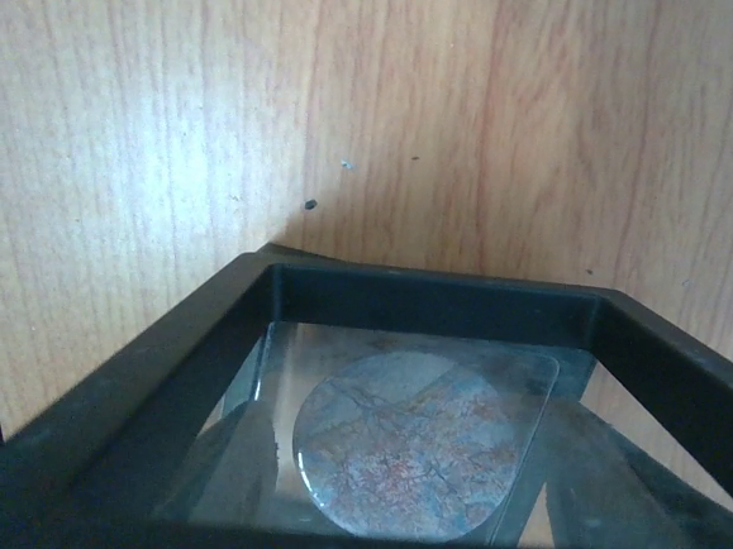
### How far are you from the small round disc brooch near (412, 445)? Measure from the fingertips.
About 4 millimeters.

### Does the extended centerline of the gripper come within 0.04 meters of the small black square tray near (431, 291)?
Yes.

